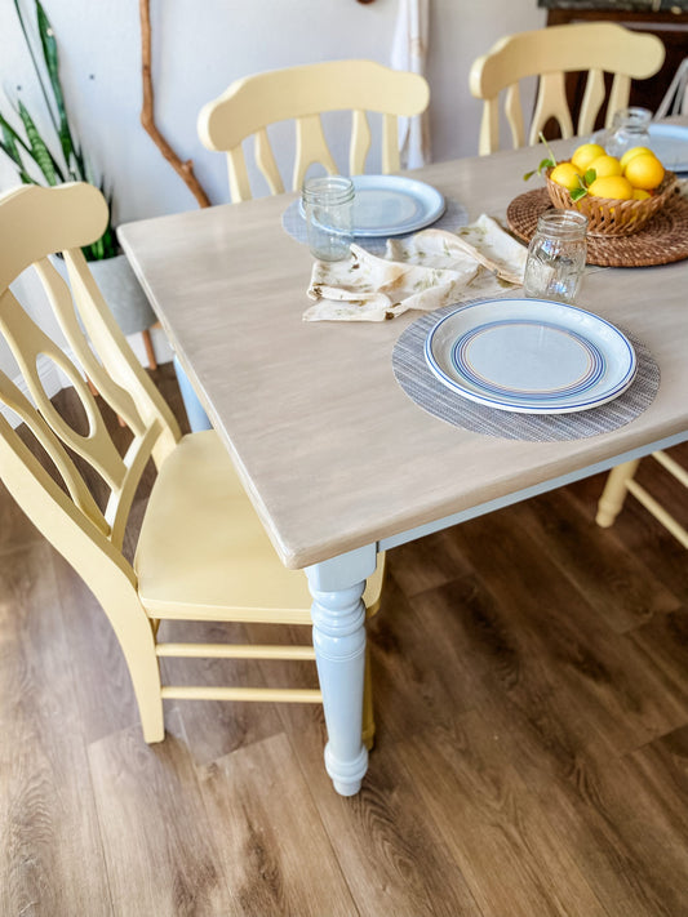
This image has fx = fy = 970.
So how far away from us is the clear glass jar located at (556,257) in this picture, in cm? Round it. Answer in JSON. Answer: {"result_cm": 142}
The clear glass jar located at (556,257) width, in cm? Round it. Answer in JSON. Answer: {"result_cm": 8}
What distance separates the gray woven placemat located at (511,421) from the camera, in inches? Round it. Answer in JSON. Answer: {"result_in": 49}
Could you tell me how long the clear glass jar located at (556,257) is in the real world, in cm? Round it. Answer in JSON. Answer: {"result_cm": 13}
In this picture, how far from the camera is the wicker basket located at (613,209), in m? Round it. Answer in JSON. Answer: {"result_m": 1.55}
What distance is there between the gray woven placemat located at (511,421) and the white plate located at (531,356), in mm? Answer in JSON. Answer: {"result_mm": 134}
